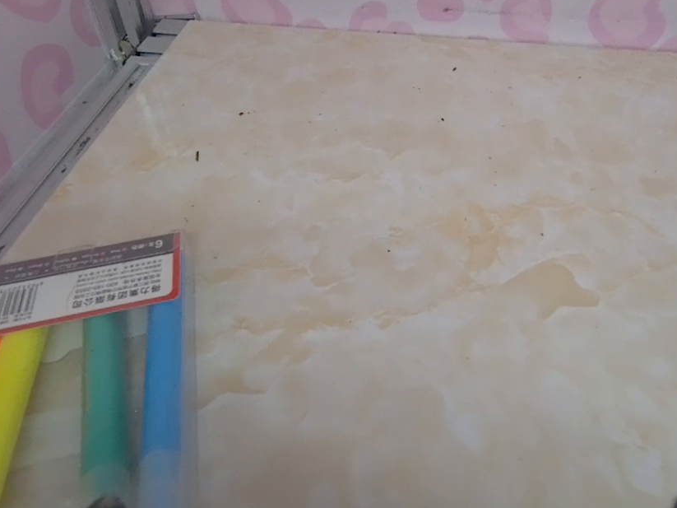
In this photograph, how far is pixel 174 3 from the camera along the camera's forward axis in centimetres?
47.4

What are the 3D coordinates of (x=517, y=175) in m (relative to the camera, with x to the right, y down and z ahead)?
(0.101, -0.041, 0.299)

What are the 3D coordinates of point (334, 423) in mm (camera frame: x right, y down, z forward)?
(-1, 60, 217)

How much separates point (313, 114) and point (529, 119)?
0.14m

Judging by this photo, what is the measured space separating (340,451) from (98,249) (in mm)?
139

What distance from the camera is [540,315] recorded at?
0.790 ft

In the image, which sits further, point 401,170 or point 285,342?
point 401,170

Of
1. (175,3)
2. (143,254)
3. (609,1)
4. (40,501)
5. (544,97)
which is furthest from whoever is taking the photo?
(175,3)

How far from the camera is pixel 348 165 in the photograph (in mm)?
314

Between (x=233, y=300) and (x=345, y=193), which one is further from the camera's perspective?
(x=345, y=193)

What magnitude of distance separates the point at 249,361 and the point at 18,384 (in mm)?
83

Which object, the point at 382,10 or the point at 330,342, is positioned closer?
the point at 330,342

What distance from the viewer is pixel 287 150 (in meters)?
0.33

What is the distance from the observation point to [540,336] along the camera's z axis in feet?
0.77

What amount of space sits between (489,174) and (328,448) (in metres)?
0.17

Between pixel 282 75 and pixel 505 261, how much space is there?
205mm

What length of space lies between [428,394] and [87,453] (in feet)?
0.40

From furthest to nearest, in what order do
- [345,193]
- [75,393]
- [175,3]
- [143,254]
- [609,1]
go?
[175,3] → [609,1] → [345,193] → [143,254] → [75,393]

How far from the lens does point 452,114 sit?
33.9 cm

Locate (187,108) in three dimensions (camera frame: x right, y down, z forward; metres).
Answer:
(-0.095, -0.088, 0.360)

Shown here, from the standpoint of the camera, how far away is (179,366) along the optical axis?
0.23 metres

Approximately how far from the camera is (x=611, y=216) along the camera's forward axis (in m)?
0.28

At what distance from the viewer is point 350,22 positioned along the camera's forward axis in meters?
0.45
